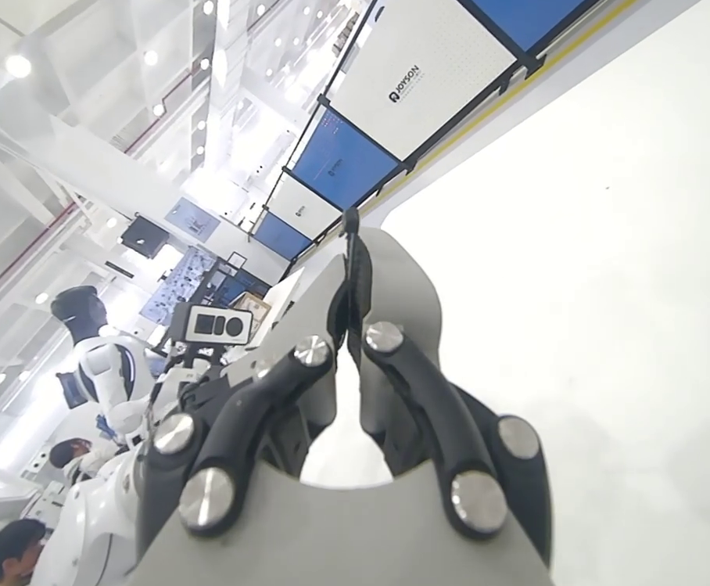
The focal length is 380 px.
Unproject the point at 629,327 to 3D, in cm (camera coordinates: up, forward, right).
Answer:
(-2.1, 22.8, 17.7)

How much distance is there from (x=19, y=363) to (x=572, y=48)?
9.810m

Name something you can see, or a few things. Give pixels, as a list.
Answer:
- black zip tie strip (350, 225)

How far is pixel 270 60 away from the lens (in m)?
6.931

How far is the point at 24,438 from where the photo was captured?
21.295 feet

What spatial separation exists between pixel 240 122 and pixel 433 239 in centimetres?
808.1

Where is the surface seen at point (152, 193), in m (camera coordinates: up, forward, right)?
(1.545, 5.219, -3.063)

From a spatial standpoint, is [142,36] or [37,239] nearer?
[142,36]

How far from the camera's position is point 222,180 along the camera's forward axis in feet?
24.820

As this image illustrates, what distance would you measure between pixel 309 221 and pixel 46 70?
15.356 feet

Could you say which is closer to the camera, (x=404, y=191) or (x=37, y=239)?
(x=404, y=191)

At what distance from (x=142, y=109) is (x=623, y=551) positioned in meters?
8.541

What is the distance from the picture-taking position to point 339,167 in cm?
363.7

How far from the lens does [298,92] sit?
23.586 feet

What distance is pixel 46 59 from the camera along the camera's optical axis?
4810mm

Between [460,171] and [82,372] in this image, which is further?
[82,372]

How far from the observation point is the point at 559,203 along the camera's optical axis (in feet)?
1.129

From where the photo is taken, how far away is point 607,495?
19.4cm
